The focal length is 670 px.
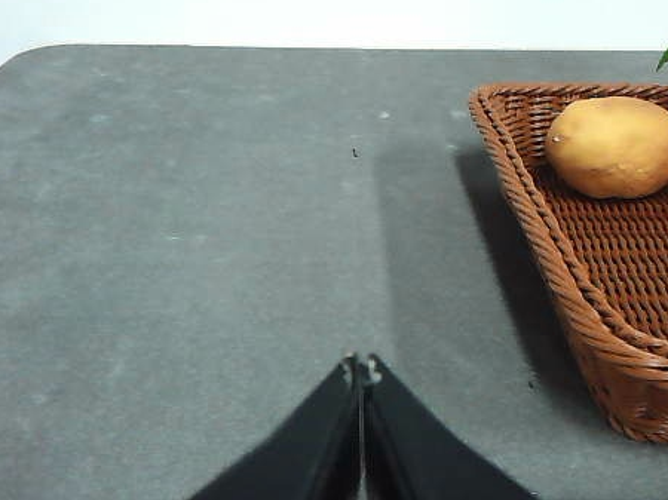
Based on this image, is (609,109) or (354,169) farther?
(354,169)

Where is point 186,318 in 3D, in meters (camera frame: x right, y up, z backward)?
(-0.072, -0.033, -0.332)

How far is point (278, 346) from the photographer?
1.031 ft

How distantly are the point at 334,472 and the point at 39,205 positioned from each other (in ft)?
1.237

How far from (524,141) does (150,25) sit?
1.459ft

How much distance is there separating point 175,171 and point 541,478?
31.5 cm

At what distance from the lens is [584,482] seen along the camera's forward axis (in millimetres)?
251

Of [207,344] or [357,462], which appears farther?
[207,344]

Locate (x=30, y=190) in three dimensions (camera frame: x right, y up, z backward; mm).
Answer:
(-193, 38, -440)

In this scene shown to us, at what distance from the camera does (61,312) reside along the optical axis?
13.20 inches

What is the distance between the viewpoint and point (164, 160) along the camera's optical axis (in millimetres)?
478

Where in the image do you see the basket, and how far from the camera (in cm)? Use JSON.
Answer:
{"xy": [587, 285], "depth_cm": 24.9}

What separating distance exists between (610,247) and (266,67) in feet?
1.352

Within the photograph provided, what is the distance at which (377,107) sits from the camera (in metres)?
0.576

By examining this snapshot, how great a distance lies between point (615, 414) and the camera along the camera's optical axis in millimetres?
263

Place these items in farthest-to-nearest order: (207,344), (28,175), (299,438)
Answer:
(28,175) > (207,344) > (299,438)

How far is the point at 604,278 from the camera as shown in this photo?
13.53 inches

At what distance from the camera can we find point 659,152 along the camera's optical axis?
381mm
